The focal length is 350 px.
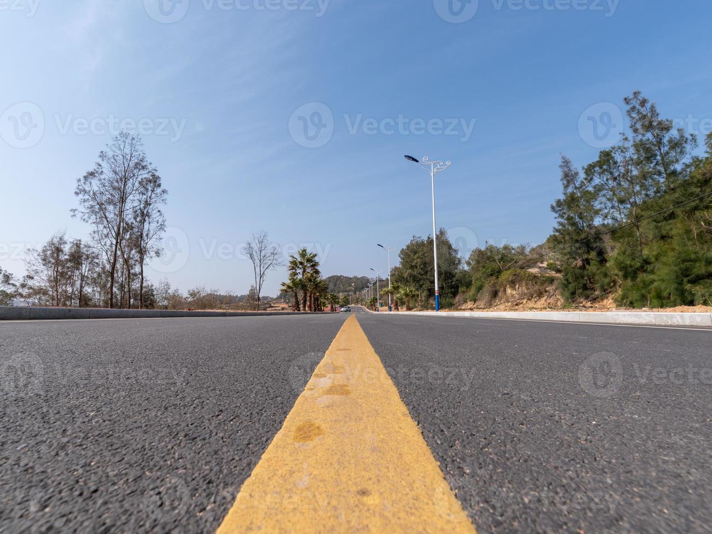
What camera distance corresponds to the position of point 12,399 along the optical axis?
142cm

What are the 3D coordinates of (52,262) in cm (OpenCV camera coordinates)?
(-2399, -28, 2712)

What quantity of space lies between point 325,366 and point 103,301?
3684 centimetres

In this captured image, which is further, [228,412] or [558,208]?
[558,208]

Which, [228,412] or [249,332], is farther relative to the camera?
[249,332]

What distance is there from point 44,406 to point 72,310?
42.8 ft

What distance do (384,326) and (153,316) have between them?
13775 millimetres

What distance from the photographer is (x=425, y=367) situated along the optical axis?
96.5 inches

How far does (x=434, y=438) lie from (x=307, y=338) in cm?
355

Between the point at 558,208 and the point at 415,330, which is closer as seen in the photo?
the point at 415,330

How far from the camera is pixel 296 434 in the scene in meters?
1.10

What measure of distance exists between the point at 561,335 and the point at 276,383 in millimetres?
4496

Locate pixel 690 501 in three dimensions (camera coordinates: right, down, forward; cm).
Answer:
(70, 49, 75)

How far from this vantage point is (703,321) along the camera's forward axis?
8.33 m

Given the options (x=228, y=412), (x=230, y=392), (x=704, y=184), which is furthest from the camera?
(x=704, y=184)

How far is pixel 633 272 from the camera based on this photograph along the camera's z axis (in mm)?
21092

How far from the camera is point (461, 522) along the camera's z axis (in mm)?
646

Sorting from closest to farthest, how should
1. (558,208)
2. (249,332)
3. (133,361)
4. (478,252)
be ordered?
(133,361), (249,332), (558,208), (478,252)

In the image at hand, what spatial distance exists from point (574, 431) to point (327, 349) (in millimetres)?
2492

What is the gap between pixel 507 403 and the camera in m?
1.53

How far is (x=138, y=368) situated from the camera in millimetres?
2149

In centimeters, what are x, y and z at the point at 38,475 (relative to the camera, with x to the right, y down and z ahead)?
(-72, 48, 78)

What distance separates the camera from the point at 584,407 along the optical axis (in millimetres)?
1472
